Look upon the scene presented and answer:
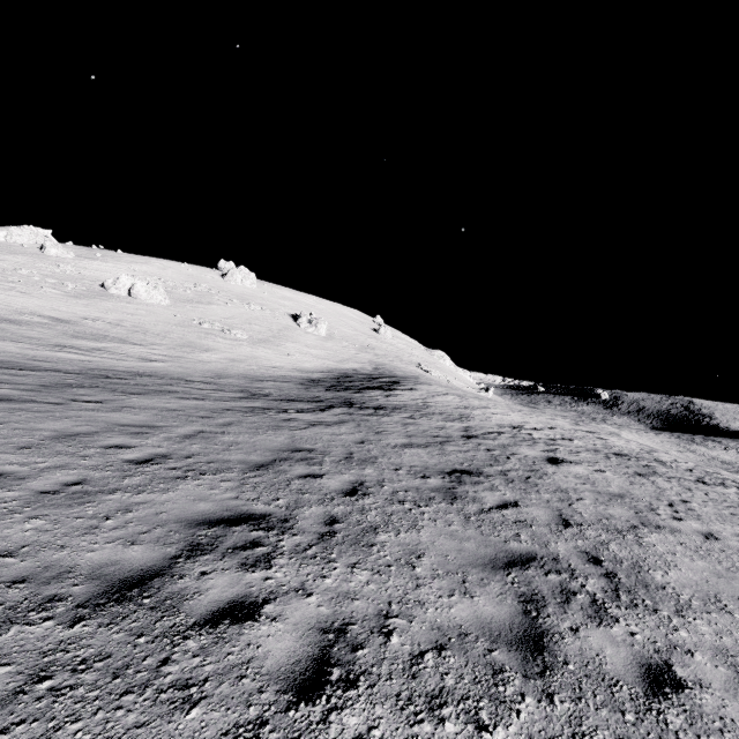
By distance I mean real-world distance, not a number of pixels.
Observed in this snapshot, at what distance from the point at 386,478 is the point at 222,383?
49.4 ft

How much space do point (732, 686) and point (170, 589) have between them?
220 inches

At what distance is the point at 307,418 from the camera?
14.0 m

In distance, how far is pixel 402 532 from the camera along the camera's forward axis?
577 cm

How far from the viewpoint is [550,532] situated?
650 cm

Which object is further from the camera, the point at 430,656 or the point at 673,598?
the point at 673,598

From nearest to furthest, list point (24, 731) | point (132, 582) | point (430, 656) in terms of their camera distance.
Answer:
1. point (24, 731)
2. point (430, 656)
3. point (132, 582)

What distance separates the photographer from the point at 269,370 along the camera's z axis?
112 ft

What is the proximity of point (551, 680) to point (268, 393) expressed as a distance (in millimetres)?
17857

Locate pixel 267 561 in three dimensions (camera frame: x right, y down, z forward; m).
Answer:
(-1.25, 2.34, 4.50)

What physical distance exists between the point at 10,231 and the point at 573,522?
264ft

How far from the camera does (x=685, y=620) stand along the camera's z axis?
450 centimetres

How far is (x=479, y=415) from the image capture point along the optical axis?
2039cm

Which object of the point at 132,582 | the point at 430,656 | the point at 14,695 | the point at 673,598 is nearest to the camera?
the point at 14,695

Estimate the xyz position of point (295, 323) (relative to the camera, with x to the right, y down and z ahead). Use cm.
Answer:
(-1240, -760, 6153)

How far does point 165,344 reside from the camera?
108 ft

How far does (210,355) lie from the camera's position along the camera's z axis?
3403 centimetres

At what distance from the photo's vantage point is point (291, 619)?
142 inches

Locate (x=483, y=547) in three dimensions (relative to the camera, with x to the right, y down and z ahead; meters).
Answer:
(1.73, 2.72, 5.63)

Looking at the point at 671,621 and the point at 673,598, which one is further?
the point at 673,598

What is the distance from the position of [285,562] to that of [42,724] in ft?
7.92

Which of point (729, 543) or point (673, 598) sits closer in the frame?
point (673, 598)

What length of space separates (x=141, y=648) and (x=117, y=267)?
6847 centimetres
